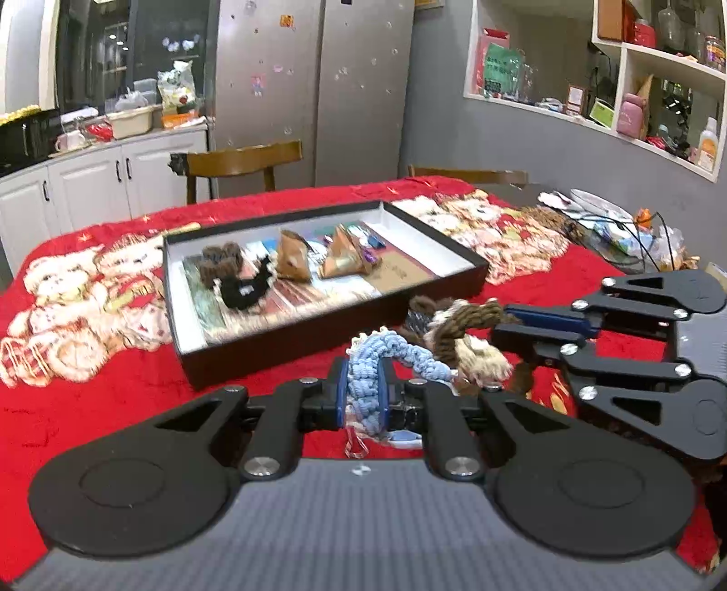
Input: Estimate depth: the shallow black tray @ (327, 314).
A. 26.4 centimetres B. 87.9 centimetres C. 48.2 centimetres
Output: A.
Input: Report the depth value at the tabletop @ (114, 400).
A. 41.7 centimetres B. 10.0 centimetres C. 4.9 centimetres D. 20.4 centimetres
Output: D.
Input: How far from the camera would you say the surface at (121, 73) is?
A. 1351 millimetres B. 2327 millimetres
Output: A.
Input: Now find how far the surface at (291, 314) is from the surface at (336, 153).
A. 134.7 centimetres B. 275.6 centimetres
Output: A.
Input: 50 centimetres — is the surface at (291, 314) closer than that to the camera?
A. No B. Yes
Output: B.
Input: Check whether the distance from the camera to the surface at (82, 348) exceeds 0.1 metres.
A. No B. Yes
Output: B.
